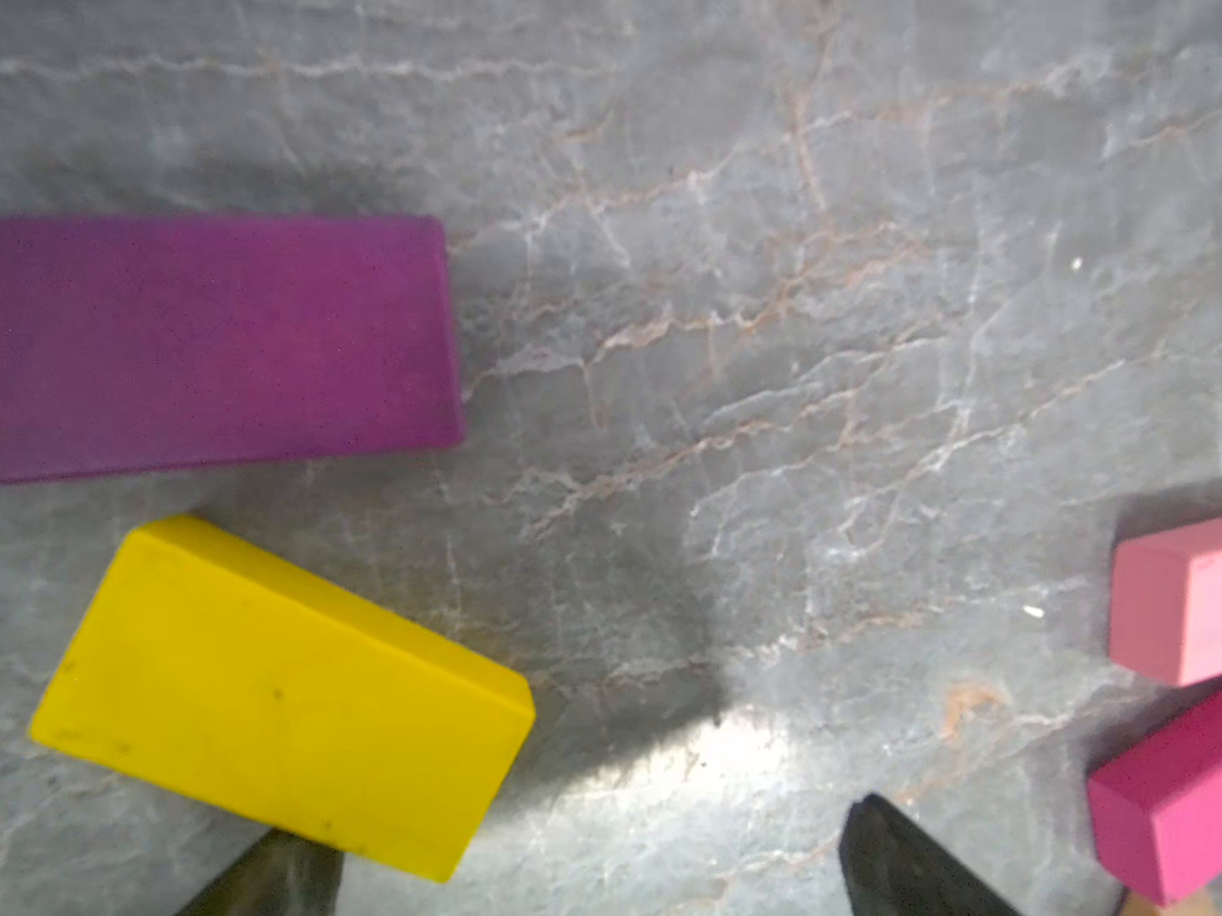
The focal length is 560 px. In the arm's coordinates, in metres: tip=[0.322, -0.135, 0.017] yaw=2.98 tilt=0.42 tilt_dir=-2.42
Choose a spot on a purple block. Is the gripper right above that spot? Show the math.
Purple block: at (141, 344)
Going straight down, the gripper lands at: (570, 777)
Gap right in the image ≈ -0.056 m
Gap up in the image ≈ 0.073 m
Image right, in the arm's axes = (cos(yaw), sin(yaw)) = (cos(2.98), sin(2.98)) = (-0.987, 0.161)
Image up, in the arm's axes = (-sin(yaw), cos(yaw)) = (-0.161, -0.987)
Move = gap right * image right + gap up * image up = -0.056 * (-0.987, 0.161) + 0.073 * (-0.161, -0.987) = (0.044, -0.081) m
New position = tip + move = (0.322, -0.135) + (0.044, -0.081) = (0.366, -0.216) m
Length of the move = sqrt(0.044^2 + (-0.081)^2) = 0.092 m
Lined up (within 0.02 m)? 0.092 >= 0.02, so no
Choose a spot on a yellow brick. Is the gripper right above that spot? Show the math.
Yellow brick: at (240, 684)
Going straight down, the gripper lands at: (570, 777)
Gap right in the image ≈ -0.050 m
Gap up in the image ≈ 0.030 m
Image right, in the arm's axes = (cos(yaw), sin(yaw)) = (cos(2.98), sin(2.98)) = (-0.987, 0.161)
Image up, in the arm's axes = (-sin(yaw), cos(yaw)) = (-0.161, -0.987)
Move = gap right * image right + gap up * image up = -0.050 * (-0.987, 0.161) + 0.030 * (-0.161, -0.987) = (0.045, -0.038) m
New position = tip + move = (0.322, -0.135) + (0.045, -0.038) = (0.367, -0.173) m
Length of the move = sqrt(0.045^2 + (-0.038)^2) = 0.059 m
Lined up (within 0.02 m)? 0.059 >= 0.02, so no
